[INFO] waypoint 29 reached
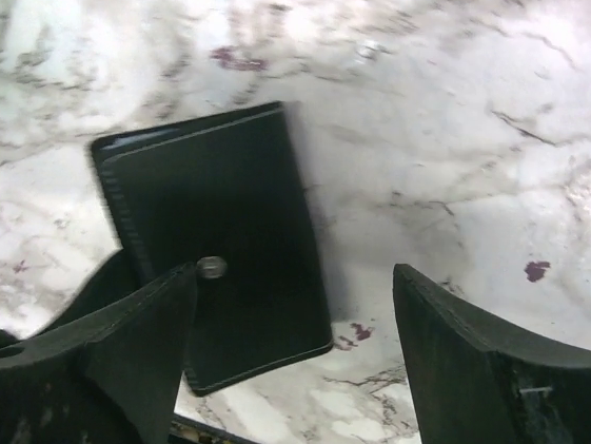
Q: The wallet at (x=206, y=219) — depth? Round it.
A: 6 inches
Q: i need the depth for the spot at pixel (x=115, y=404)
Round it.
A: 4 inches
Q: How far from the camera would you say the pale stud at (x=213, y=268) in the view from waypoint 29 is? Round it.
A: 6 inches
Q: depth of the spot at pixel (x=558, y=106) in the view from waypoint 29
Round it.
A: 5 inches
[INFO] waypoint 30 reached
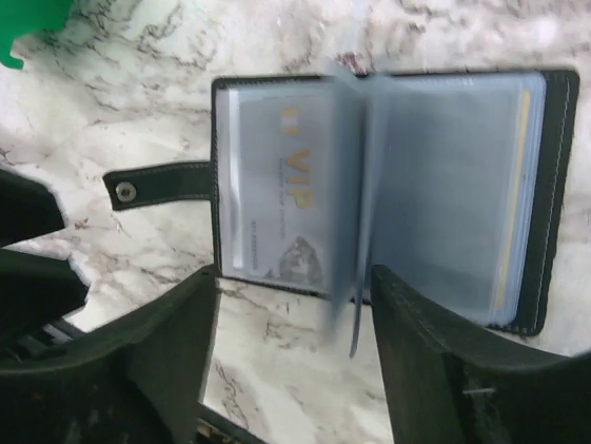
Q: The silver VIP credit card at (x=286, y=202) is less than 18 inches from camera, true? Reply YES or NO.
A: YES
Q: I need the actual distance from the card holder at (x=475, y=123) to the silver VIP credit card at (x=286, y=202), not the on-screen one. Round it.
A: 3 inches
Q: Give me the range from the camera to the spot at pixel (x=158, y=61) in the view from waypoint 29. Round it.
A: 7 inches
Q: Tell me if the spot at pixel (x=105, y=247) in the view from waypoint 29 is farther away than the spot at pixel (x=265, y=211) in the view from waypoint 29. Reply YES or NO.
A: YES
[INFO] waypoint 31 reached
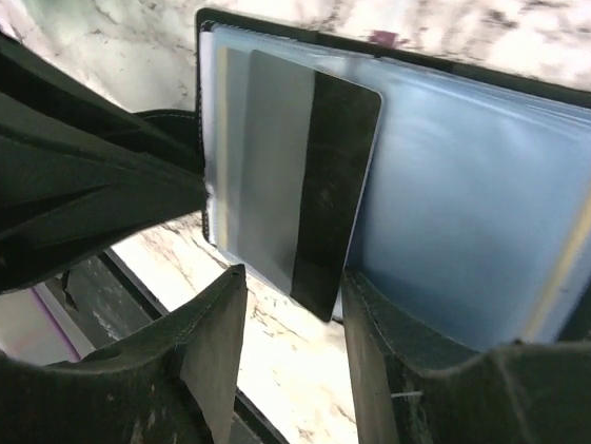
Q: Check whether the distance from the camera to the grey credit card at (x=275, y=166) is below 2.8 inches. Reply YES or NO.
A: NO
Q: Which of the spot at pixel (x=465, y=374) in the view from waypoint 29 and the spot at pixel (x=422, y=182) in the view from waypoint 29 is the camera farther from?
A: the spot at pixel (x=422, y=182) in the view from waypoint 29
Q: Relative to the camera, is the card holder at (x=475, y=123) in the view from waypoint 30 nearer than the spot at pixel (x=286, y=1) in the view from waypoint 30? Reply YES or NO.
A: YES
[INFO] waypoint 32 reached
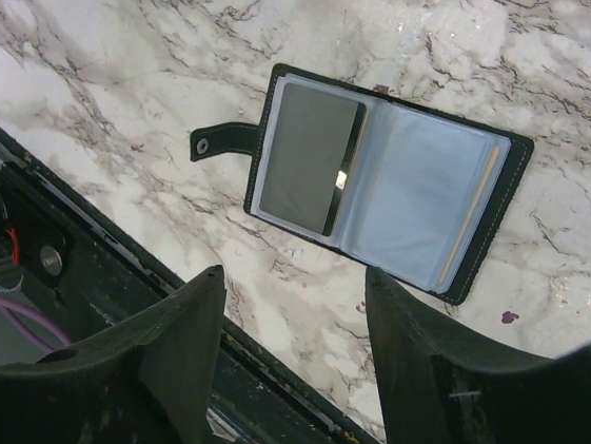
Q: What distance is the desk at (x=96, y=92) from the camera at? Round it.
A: 13 inches
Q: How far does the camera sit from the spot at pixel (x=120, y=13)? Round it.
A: 12 inches
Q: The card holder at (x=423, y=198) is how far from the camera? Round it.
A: 9 inches
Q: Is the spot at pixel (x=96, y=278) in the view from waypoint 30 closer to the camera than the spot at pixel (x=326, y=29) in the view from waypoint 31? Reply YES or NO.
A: NO
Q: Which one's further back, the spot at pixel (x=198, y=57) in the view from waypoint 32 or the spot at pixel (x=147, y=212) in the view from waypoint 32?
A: the spot at pixel (x=147, y=212) in the view from waypoint 32
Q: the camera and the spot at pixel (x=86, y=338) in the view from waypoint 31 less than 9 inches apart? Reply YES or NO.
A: NO
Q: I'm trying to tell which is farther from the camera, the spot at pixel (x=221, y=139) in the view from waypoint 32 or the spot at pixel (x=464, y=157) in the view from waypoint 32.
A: the spot at pixel (x=221, y=139) in the view from waypoint 32
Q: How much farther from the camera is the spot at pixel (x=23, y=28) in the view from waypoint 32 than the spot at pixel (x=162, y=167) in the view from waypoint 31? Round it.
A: 8 inches
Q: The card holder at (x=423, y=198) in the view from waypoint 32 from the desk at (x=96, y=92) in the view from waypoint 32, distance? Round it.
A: 11 inches
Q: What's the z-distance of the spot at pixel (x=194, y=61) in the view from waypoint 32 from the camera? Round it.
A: 11 inches
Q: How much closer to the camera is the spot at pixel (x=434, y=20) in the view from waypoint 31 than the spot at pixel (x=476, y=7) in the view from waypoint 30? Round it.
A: 2 inches
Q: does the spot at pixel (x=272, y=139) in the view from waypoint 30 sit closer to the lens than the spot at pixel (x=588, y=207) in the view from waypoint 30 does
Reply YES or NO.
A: NO
